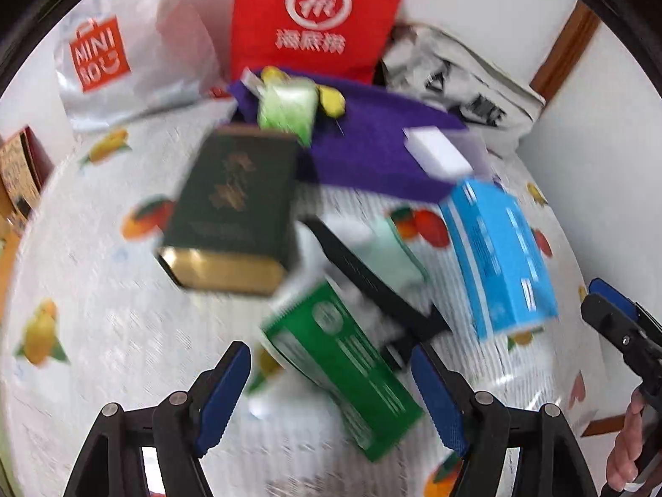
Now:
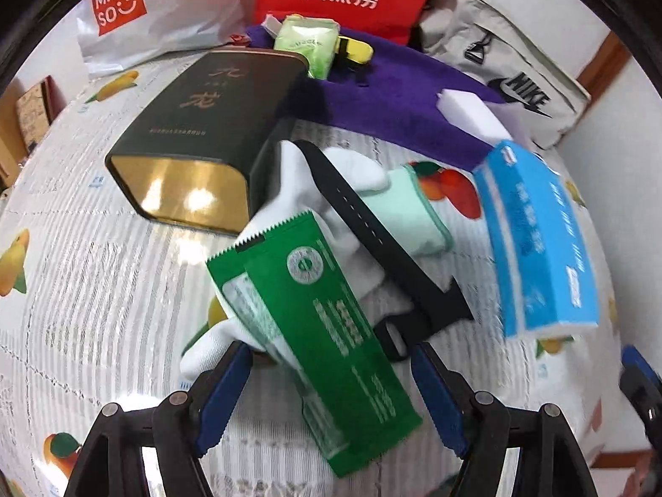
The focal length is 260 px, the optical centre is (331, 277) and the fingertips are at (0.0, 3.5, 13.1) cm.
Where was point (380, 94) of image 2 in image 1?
[358, 148]
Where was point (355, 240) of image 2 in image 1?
[358, 291]
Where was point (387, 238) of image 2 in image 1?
[381, 286]
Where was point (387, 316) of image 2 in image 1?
[388, 342]
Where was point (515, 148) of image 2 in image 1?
[475, 186]
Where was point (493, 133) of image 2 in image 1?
[456, 169]
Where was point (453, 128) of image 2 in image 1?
[421, 172]
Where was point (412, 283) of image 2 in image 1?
[402, 315]
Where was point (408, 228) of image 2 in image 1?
[394, 272]
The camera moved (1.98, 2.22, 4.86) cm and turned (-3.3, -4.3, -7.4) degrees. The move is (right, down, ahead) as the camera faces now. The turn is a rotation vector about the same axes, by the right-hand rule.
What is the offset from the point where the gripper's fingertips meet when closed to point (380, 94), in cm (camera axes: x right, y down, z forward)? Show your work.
Same point in image 1: (358, 148)
Lens distortion: too large to triangulate
Depth ≈ 21.7 cm
Right of the camera ≈ 5.1 cm
Down from the camera ≈ -19.0 cm
From the fingertips = (right, down, depth) − fingertips = (5.1, -19.0, 21.7) − (0.0, 3.5, 13.1) = (5.1, -22.5, 8.6) cm
Is that point where the fingertips would close? no
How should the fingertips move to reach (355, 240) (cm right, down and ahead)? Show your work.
Same point in image 1: (358, 291)
Lens distortion: small
Without the rotation = (358, 291) rotated by (3.3, 4.3, 7.4) degrees = (377, 281)
Shift in y = 281 − 240 = 41 px
Pixels from centre = 281 − 277 = 4 px
Depth = (focal length × move down − pixels from centre × move ahead) ÷ shift = (260 × 2.22 − 4 × 4.86) ÷ 41 = (577.2 − 19.44) ÷ 41 = 557.76 ÷ 41 = 13.6 cm
Right of the camera = (x − centre x) × depth ÷ focal length = (355 − 331) × 13.6 ÷ 260 = 1.3 cm
Down from the camera = (y − centre y) × depth ÷ focal length = (240 − 277) × 13.6 ÷ 260 = -1.9 cm
From the fingertips = (right, down, depth) − fingertips = (1.3, -1.9, 13.6) − (0.0, 3.5, 13.1) = (1.3, -5.4, 0.5) cm
Is that point where the fingertips would close? no
